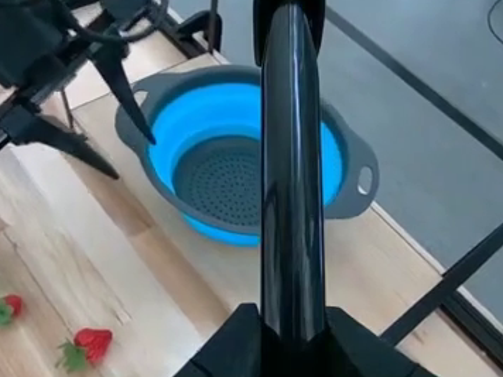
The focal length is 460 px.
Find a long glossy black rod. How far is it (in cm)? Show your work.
Location: (287, 158)
Opposite edges: (261, 244), (323, 243)
Size in pixels = √((323 − 261)² + (244 − 243)²) = 62 px
Real size ≈ 1.3 cm
Distance = focal length × real size / size in pixels = 460 × 1.3 / 62 = 9.6 cm
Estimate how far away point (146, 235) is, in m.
0.505
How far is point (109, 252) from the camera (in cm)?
49.0
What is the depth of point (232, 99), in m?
0.482
